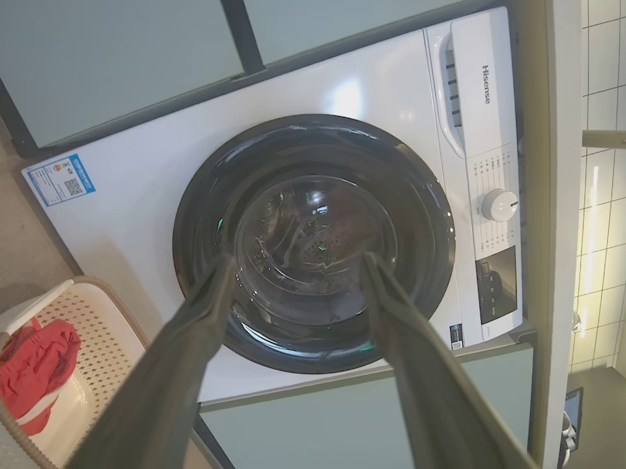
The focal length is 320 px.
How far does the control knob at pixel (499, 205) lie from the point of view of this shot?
Around 52.8 cm

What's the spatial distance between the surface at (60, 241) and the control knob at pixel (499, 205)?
Around 78.6 cm

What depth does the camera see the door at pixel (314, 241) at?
Around 58.3 cm

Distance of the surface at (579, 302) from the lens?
Around 107.0 cm

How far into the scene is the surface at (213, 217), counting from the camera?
Around 52.9 cm

